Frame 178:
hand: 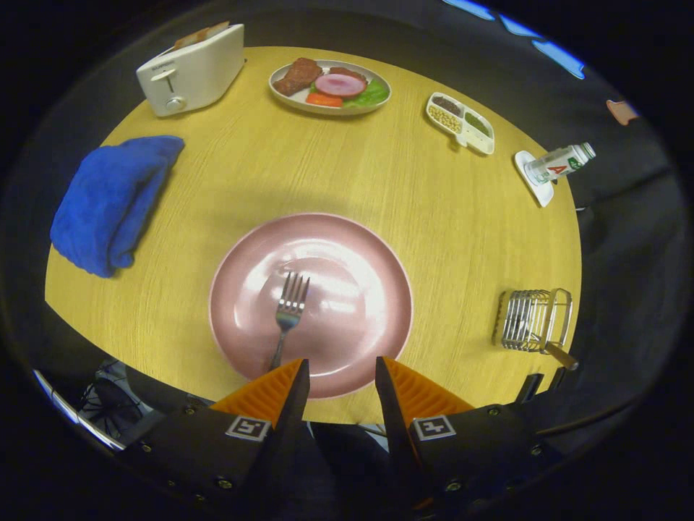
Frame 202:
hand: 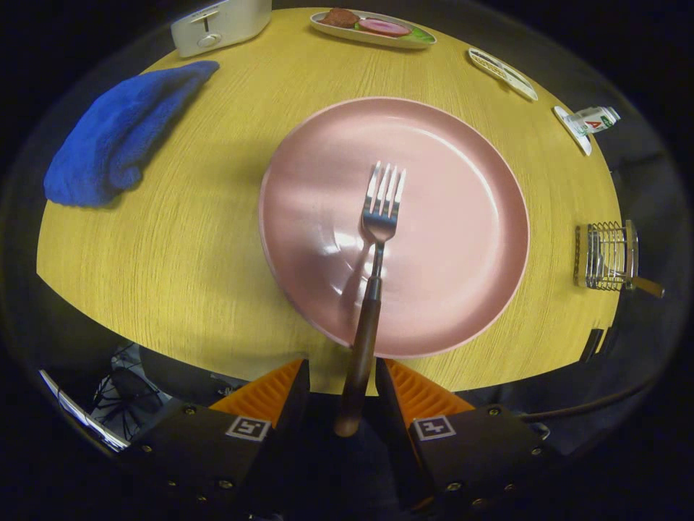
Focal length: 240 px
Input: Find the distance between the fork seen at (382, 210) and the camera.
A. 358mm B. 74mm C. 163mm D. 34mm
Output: C. 163mm
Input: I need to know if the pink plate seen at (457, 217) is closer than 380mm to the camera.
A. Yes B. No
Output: A. Yes
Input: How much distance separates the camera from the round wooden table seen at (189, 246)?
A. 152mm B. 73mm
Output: A. 152mm
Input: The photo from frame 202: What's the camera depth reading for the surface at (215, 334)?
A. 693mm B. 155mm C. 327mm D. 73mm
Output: B. 155mm
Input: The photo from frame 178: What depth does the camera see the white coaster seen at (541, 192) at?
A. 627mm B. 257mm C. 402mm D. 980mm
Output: C. 402mm
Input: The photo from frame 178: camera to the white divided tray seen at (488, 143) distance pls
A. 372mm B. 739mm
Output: A. 372mm
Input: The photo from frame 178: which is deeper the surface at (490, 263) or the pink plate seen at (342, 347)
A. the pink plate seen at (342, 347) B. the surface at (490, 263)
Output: B. the surface at (490, 263)
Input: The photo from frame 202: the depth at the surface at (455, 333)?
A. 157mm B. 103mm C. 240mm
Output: A. 157mm
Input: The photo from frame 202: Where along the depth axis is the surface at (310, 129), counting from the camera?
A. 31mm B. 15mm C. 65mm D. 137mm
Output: D. 137mm
